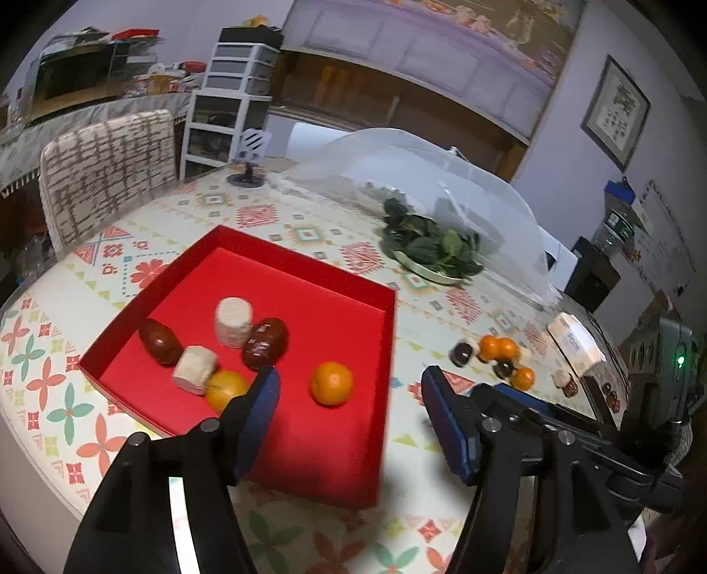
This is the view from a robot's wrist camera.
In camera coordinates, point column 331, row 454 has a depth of 7 inches.
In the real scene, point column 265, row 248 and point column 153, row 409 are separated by 8 inches, point to point.
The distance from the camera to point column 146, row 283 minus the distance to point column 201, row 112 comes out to -33 inches.
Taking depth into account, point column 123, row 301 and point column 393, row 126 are 63 inches apart.
